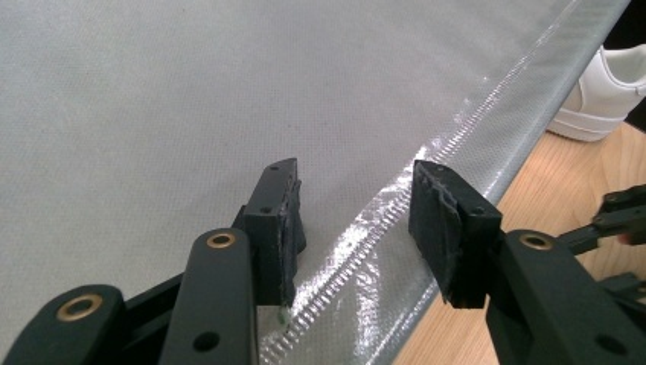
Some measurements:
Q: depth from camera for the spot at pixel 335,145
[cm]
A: About 13.2 centimetres
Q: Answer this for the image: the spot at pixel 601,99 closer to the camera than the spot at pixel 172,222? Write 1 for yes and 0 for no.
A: 0
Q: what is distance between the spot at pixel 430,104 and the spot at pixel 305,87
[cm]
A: About 5.7 centimetres
